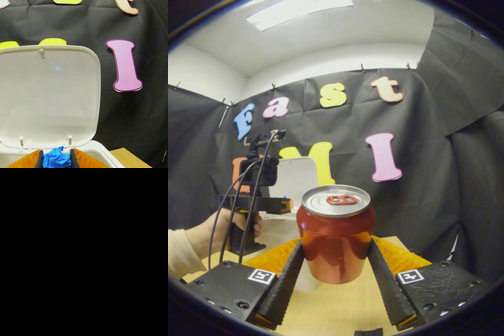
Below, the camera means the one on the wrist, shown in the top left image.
Input: Please tell me the depth of pixel (93, 116) as seen from the camera. Use millimeters.
Output: about 219 millimeters
Input: Range to pixel (103, 160)? Use millimeters.
Output: about 159 millimeters
Input: Would the crumpled paper at (56, 163) be more than 50 millimeters from the camera in this shot? Write 1 for yes and 0 for no.
Output: 1
Input: Depth reading at pixel (160, 110)? Use millimeters.
Output: about 632 millimeters
Input: Identify the one closer to the camera: pixel (47, 86) or pixel (123, 46).
Output: pixel (47, 86)
Input: Tell me the distance from the camera to pixel (36, 124). Use millimeters.
Output: about 194 millimeters
Input: Camera distance of pixel (38, 106)? Use millimeters.
Output: about 195 millimeters
